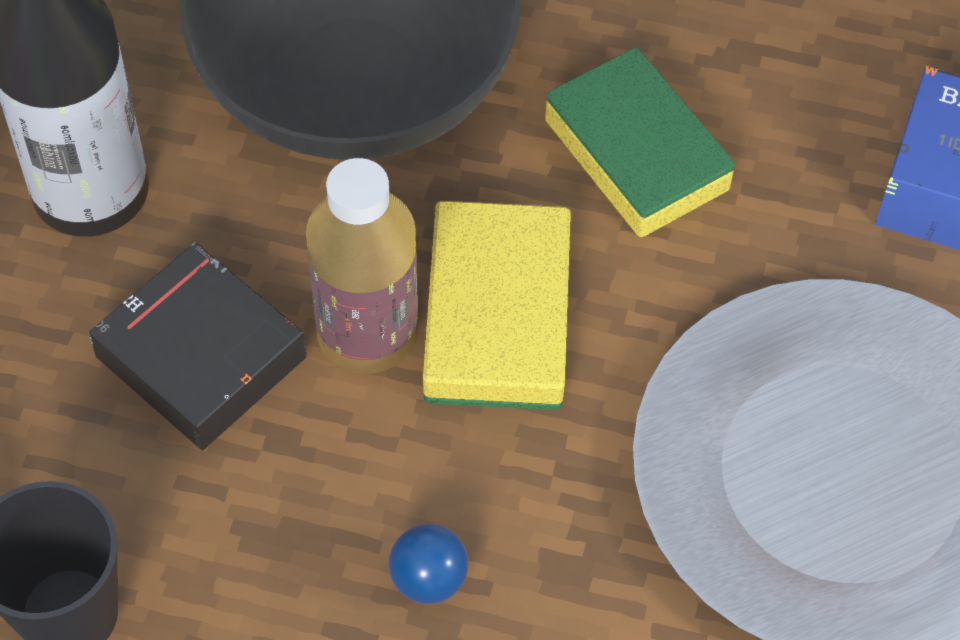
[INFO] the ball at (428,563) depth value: 100 centimetres
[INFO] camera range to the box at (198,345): 107 centimetres
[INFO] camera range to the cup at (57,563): 103 centimetres
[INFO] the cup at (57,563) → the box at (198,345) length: 13 centimetres
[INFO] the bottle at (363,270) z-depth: 101 centimetres
